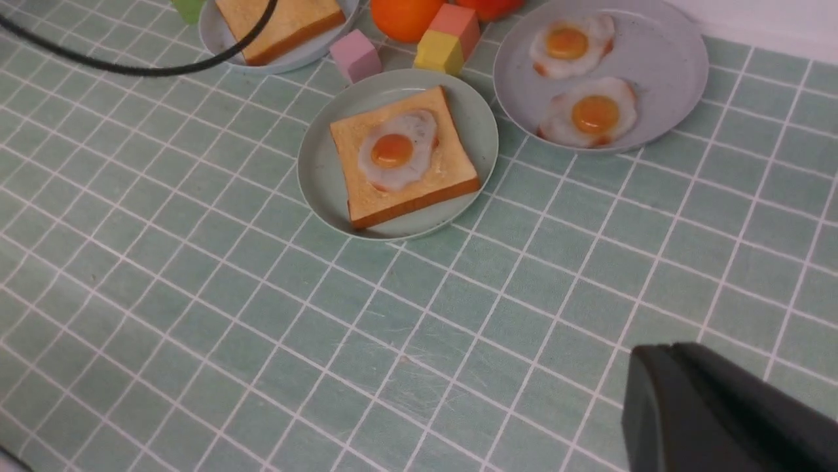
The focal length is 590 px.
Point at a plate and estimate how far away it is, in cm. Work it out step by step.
Pixel: (656, 59)
Edges: (494, 77), (707, 77)
Size in the image = 707 − 494 = 213 px
Actual size ≈ 18.6 cm
Distance = focal length × actual size ÷ size in the image = 590 × 18.6 ÷ 213 = 51.5 cm
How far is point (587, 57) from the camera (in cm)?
56.2
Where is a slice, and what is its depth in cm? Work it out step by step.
Pixel: (449, 179)
Edges: (344, 176), (459, 137)
Size in the image = √((459 − 344)² + (176 − 137)²) = 121 px
Actual size ≈ 11.0 cm
Distance = focal length × actual size ÷ size in the image = 590 × 11.0 ÷ 121 = 53.6 cm
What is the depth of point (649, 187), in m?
0.50
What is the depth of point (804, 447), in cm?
8.1
